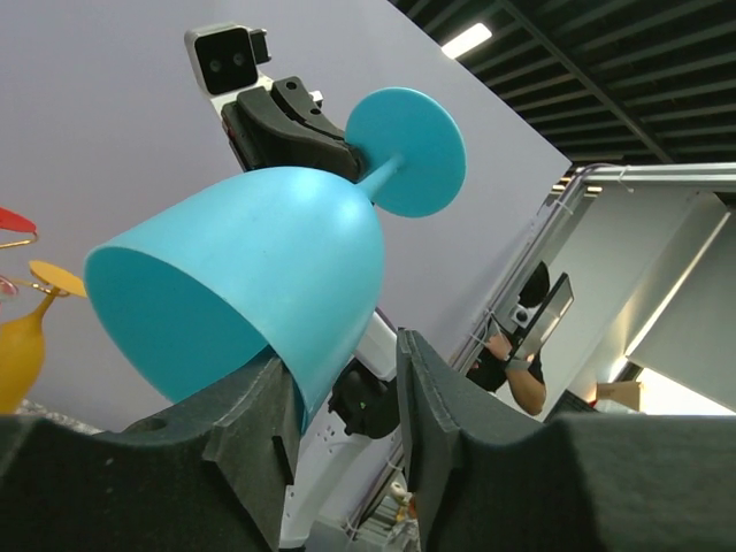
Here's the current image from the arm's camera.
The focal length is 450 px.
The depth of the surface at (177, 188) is 0.797 m.
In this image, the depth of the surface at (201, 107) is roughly 0.776 m.
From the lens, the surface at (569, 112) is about 3.041 m away.
